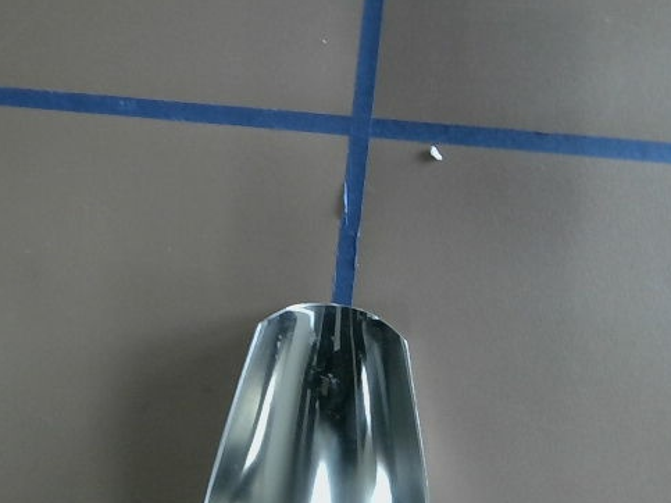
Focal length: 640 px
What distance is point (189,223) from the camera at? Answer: 0.321 m
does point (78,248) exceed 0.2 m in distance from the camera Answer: Yes
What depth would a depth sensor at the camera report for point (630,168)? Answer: 0.316 m
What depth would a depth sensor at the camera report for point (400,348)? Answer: 0.303 m
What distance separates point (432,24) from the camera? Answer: 0.325 m
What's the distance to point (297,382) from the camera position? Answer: 0.293 m
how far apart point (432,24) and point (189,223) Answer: 0.157 m
